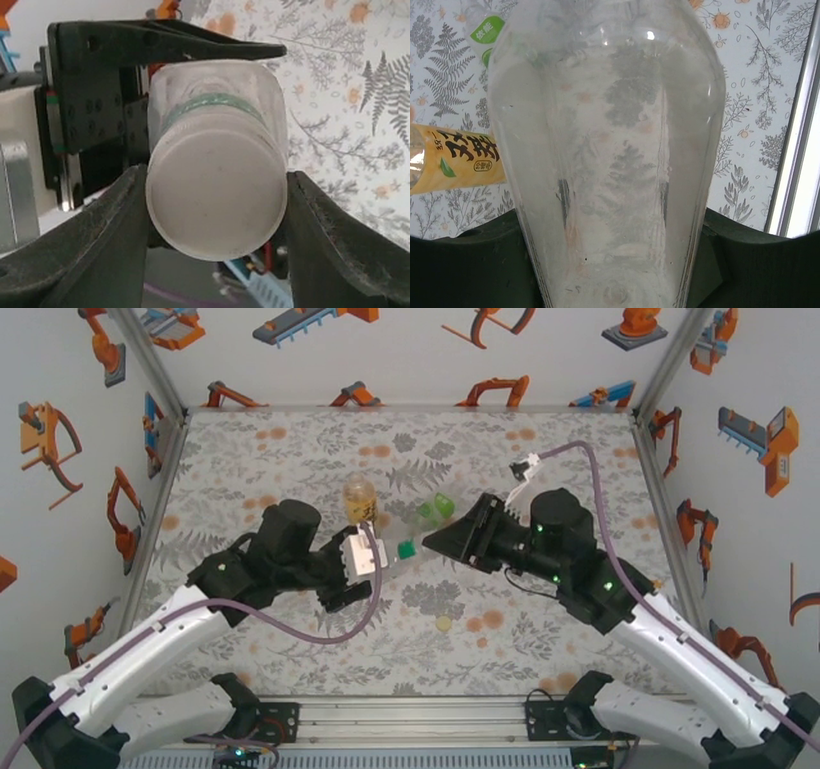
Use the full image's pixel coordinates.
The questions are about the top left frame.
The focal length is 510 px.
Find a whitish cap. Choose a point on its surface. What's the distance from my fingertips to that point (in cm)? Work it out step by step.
Where the fingertips would meet: pixel (218, 177), depth ≈ 14.9 cm
Whitish cap: pixel (213, 192), depth ≈ 13.8 cm
Forward = object depth - fingertip depth = 13.8 - 14.9 = -1.1 cm
Right of the fingertips ≈ -0.2 cm
Down from the fingertips ≈ 0.3 cm
Distance = √(forward² + right² + down²) = √((-1.1)² + (-0.2)² + 0.3²) = 1.2 cm
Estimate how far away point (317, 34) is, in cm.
54.3
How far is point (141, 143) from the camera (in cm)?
29.0
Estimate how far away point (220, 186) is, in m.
0.138
